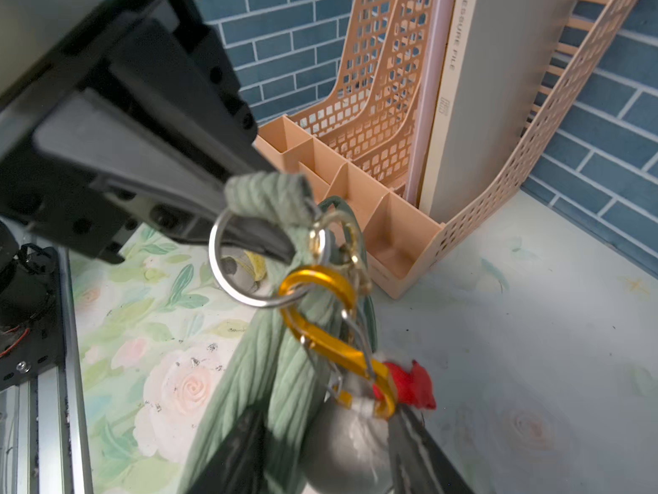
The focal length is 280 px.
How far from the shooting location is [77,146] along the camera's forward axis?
0.08 m

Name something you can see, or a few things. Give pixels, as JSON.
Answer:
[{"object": "silver ring", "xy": [225, 272]}, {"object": "orange file rack", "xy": [390, 137]}, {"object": "orange carabiner", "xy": [322, 324]}, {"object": "decoration", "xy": [347, 442]}]

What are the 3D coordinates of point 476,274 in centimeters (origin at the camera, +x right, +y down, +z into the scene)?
(21.3, 3.7, 42.1)

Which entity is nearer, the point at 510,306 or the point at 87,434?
the point at 87,434

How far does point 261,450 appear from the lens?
82 mm

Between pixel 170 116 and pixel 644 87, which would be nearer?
pixel 170 116

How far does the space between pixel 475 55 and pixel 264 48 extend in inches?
20.32

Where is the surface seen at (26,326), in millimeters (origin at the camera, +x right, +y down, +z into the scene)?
(-393, 96, 350)

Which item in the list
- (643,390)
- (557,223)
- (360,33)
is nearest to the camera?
(643,390)

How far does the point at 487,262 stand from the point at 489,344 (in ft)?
0.40

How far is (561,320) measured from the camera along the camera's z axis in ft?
1.25

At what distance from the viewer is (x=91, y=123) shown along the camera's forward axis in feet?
0.27

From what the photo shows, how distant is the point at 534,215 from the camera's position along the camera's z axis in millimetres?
486

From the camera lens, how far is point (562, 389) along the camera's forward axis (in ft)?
1.08

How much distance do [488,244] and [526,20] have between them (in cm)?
26.8

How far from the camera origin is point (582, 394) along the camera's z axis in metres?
0.33

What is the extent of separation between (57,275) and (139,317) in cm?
15.8

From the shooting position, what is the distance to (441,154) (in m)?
0.30
